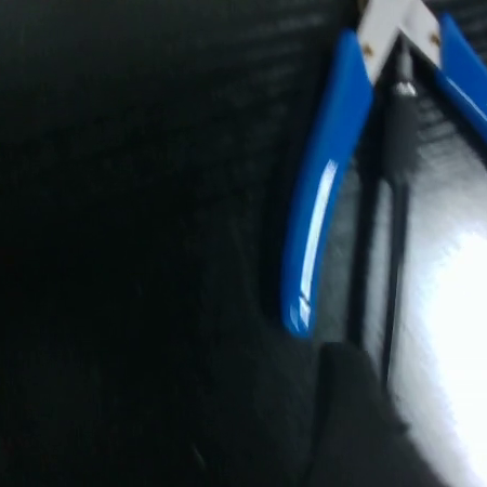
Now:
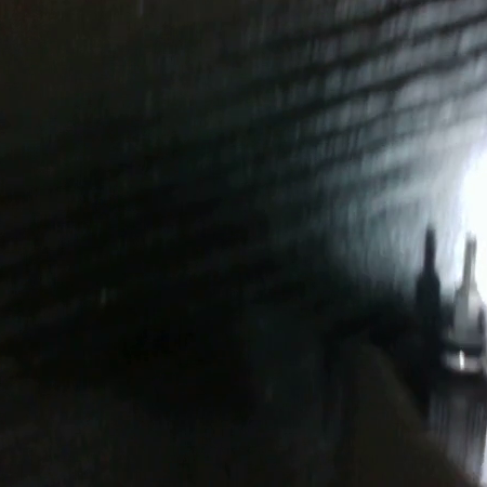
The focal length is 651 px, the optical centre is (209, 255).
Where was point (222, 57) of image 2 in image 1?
out of view
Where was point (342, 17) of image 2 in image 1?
out of view
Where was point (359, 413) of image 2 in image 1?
on the gripper
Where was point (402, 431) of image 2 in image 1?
on the gripper
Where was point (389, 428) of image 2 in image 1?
on the gripper
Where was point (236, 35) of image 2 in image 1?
out of view
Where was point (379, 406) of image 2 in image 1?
on the gripper
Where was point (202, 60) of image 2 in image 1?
out of view
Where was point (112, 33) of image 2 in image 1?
out of view
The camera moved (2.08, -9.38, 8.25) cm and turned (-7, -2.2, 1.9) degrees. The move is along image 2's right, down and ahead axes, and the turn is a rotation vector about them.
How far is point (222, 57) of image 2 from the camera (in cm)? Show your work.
Same point in image 1: out of view, so can't triangulate
Depth ≈ 12.5 cm
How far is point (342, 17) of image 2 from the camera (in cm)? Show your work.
Same point in image 1: out of view, so can't triangulate
Depth ≈ 12.8 cm
